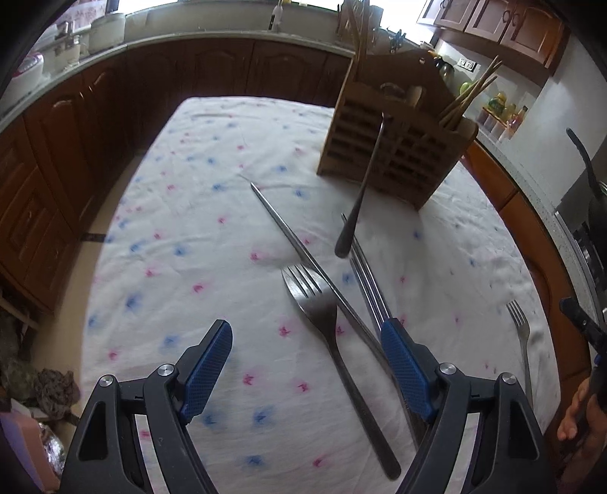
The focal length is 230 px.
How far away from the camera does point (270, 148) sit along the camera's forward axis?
0.814 ft

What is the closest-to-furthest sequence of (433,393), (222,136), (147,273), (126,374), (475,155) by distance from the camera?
1. (433,393)
2. (126,374)
3. (147,273)
4. (222,136)
5. (475,155)

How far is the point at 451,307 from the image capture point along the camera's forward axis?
178 mm

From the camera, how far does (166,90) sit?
80.2 centimetres

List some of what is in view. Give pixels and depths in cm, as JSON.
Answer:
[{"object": "large fork", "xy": [326, 323], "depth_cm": 14.2}, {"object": "slatted wooden utensil holder", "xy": [394, 152], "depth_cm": 19.9}, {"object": "white tablecloth", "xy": [196, 228], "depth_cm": 16.0}, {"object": "long metal chopstick", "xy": [288, 232], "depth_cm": 17.9}]

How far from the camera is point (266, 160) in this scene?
0.232 m

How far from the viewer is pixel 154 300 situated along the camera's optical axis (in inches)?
4.81

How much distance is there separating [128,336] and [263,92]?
110.4 centimetres

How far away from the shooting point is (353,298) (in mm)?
159

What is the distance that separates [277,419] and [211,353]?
55 millimetres

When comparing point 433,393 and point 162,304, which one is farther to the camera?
point 162,304

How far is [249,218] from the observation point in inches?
7.03

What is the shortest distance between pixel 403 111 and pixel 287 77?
0.937m

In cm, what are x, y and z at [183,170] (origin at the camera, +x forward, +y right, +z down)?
(19.4, -11.3, -8.4)

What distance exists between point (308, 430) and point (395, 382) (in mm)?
63

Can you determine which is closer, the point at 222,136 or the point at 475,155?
the point at 222,136

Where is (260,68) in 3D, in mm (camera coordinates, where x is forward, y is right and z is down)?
(778, -187, -824)

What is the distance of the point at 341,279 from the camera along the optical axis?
16.7 centimetres
